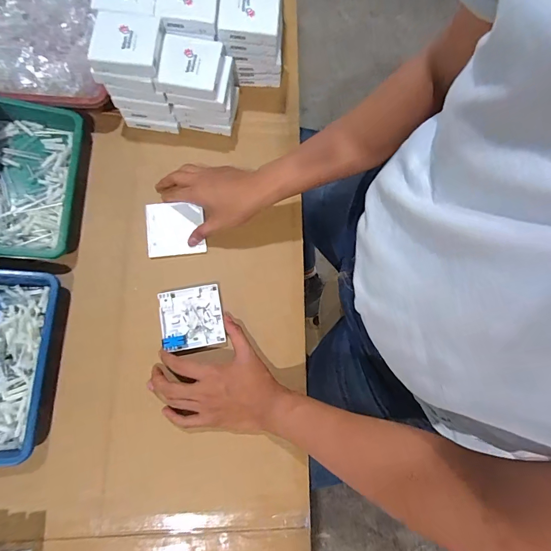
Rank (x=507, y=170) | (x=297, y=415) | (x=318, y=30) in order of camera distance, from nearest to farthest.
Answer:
(x=507, y=170)
(x=297, y=415)
(x=318, y=30)

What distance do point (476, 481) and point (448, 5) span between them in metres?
2.33

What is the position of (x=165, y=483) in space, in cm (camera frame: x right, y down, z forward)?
(-14.8, 28.0, 47.7)

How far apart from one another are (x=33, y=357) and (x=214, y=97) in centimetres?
43.3

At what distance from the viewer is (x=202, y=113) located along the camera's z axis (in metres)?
0.55

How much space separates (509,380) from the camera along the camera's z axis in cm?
22.3

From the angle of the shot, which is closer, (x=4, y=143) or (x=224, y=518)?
(x=224, y=518)

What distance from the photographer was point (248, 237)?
1.849ft

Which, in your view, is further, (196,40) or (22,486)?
(196,40)

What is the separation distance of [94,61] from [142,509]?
0.60 meters

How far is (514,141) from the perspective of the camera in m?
0.21

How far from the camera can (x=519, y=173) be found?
20.7 cm

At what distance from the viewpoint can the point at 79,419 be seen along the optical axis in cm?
47.7

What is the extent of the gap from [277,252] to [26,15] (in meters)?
0.54

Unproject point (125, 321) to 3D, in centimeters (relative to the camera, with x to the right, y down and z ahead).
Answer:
(-21.9, 6.8, 51.5)

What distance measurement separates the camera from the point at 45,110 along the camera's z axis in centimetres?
53.3

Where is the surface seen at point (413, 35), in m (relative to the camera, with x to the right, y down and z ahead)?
(0.704, -1.220, 1.800)

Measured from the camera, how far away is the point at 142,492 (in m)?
0.47

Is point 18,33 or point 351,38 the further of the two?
point 351,38

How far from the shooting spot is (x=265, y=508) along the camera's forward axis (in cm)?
47.3

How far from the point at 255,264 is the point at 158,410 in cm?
25.5

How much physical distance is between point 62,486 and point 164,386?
185 mm

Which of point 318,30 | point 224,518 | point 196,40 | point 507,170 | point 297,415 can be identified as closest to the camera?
point 507,170
